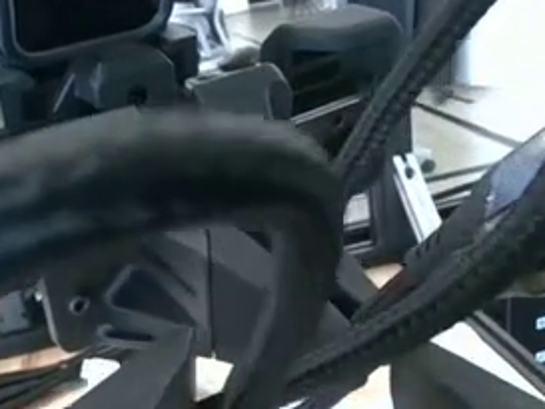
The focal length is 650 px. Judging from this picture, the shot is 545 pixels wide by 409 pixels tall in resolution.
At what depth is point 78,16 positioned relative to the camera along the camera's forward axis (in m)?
0.16

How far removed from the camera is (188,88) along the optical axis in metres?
0.18

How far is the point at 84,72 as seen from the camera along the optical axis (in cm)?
16.4

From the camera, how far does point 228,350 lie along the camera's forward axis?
137mm

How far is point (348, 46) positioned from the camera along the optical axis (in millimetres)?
199

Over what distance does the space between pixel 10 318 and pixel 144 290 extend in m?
0.43

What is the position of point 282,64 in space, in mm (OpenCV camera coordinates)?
(3, -42, 198)

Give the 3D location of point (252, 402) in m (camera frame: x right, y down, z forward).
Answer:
(-0.003, 0.030, 0.096)

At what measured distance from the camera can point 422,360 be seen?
9.4cm

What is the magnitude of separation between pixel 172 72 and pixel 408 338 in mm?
110

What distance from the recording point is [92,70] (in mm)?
164

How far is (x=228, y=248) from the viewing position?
0.434 ft

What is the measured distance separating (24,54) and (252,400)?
108 millimetres

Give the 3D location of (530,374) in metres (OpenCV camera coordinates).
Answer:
(0.169, 0.112, 0.428)

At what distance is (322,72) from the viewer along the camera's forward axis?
20.3 centimetres

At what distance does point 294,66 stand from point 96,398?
5.56 inches

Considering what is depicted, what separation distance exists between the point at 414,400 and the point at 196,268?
57mm
